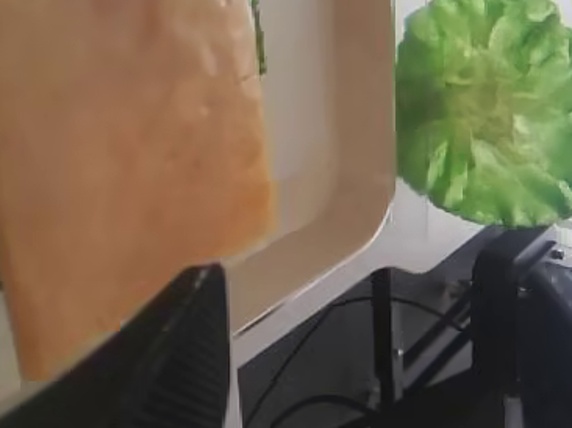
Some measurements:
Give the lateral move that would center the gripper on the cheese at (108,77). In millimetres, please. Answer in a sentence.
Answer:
Laterally, the cheese at (108,77) lies away from the gripper tips by 57 mm left.
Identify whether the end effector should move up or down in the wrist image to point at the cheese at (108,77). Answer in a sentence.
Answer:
For the fingers to point right at the cheese at (108,77), the wrist-cam view says move up.
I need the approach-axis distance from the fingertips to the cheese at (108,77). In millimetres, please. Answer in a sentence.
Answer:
The approach-axis offset between the TCP and the cheese at (108,77) is 54 mm.
